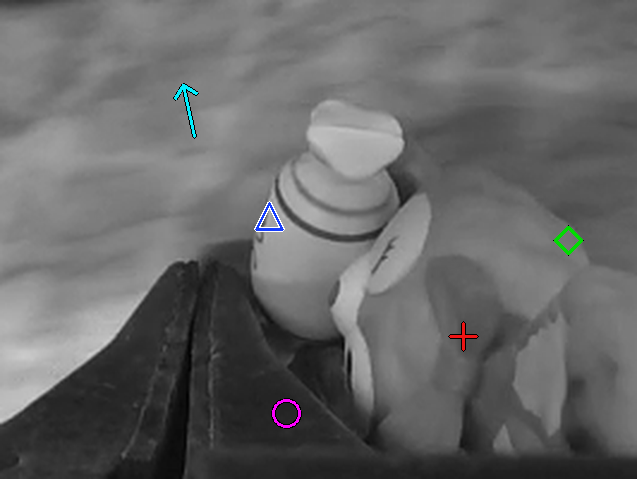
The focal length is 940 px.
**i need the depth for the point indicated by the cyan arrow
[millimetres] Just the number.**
157

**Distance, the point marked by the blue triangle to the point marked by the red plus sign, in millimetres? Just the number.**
33

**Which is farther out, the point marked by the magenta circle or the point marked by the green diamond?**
point marked by the green diamond

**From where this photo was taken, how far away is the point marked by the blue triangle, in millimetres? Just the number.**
126

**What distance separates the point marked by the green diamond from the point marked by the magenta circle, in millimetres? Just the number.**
47

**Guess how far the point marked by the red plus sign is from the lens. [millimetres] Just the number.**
106

